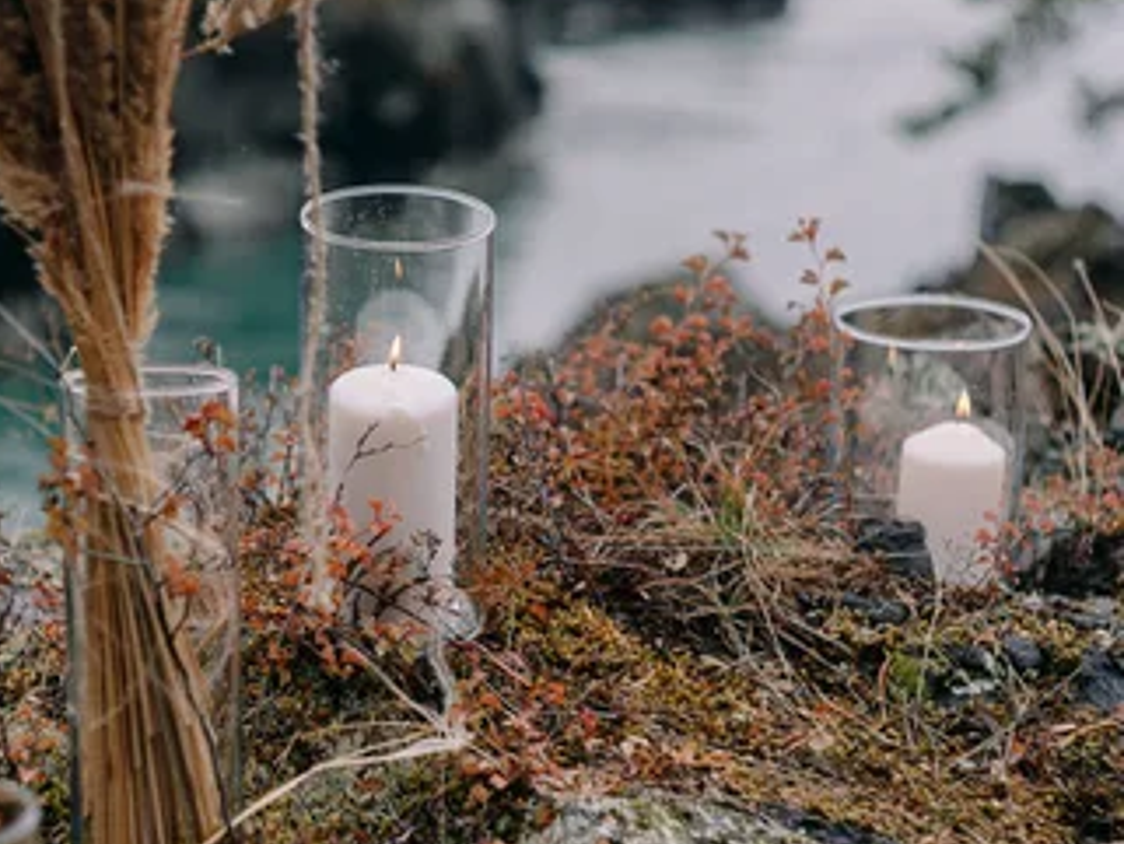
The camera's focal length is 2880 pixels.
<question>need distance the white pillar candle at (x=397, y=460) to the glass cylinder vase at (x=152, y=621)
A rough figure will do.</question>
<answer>Estimated: 0.3 m.</answer>
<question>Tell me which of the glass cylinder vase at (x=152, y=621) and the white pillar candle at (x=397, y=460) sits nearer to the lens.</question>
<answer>Should be the glass cylinder vase.</answer>
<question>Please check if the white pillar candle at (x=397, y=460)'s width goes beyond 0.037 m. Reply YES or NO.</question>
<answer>YES</answer>
